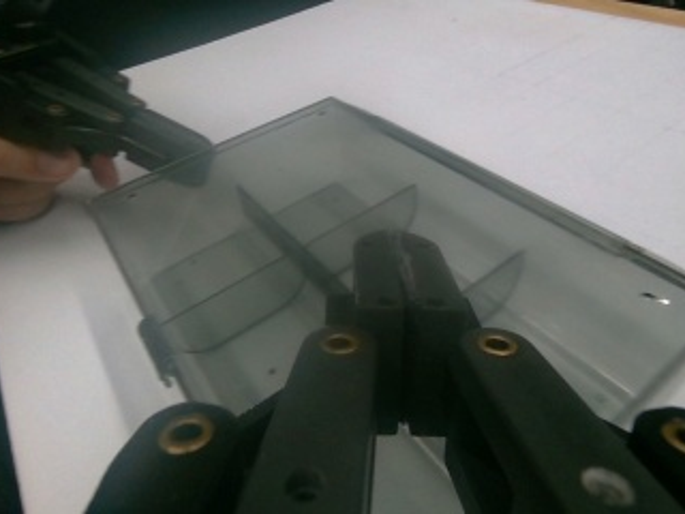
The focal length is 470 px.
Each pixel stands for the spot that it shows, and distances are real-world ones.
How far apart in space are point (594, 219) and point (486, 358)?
0.572ft

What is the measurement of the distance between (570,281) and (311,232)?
117 mm

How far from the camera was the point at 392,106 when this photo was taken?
0.32m

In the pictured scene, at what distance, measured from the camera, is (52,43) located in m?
0.22

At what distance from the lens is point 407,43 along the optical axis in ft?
1.30

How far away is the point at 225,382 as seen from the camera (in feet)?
0.56

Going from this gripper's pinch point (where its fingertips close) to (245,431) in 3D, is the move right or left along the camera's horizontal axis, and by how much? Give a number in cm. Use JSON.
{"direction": "left", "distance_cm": 2.4}

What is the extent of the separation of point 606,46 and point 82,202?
38.3 cm

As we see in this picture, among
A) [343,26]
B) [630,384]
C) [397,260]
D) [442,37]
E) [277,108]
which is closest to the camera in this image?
[397,260]

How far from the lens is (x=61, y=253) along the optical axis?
24.1cm

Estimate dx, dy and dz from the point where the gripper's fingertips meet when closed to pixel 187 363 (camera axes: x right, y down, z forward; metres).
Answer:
(-0.071, 0.032, 0.068)

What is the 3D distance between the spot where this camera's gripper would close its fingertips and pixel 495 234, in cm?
11.7

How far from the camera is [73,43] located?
23.0 centimetres

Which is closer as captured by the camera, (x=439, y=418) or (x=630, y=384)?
(x=439, y=418)

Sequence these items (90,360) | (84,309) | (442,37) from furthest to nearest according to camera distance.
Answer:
(442,37) → (84,309) → (90,360)

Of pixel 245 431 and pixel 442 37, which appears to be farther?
pixel 442 37

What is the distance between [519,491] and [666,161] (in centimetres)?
24.9

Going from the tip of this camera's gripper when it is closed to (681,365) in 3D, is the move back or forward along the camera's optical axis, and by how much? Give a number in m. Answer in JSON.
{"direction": "forward", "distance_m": 0.041}

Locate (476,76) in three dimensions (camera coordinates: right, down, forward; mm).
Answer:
(98, -132, 336)

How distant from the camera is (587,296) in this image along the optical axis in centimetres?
17.9

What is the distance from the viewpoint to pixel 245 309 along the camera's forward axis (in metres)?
0.20

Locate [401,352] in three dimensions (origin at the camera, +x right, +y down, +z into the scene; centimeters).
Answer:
(1.0, 1.7, 8.1)

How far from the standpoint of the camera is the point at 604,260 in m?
0.19

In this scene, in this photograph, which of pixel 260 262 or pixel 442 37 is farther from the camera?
pixel 442 37

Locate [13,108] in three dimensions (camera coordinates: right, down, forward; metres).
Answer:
(-0.138, -0.063, 0.197)

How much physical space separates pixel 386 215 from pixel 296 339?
83mm

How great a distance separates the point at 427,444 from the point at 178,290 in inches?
4.99
